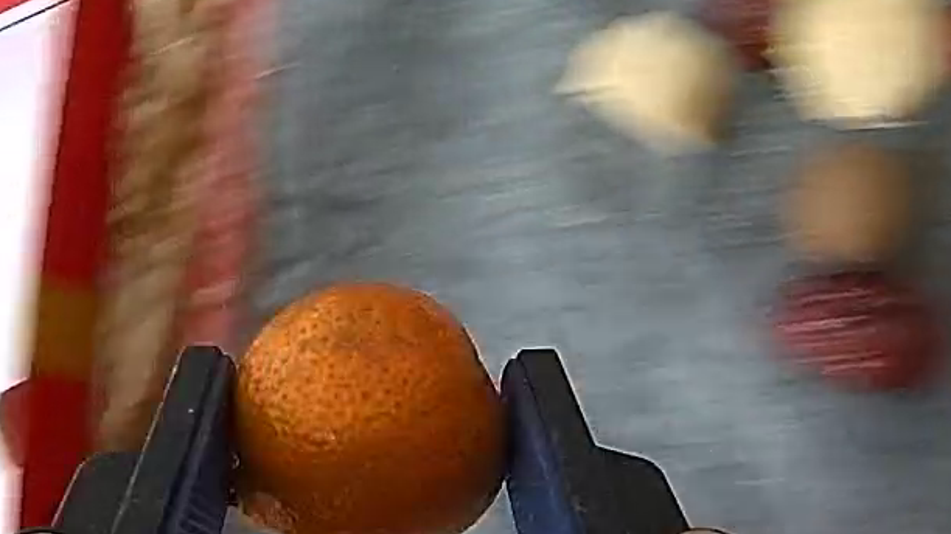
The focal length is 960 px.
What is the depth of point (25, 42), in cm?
32.9
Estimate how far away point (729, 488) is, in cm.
15.4
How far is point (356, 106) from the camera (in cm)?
22.1
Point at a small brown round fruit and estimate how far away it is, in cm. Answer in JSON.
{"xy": [850, 207], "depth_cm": 14.4}
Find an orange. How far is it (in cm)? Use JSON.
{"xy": [367, 409], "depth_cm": 10.2}
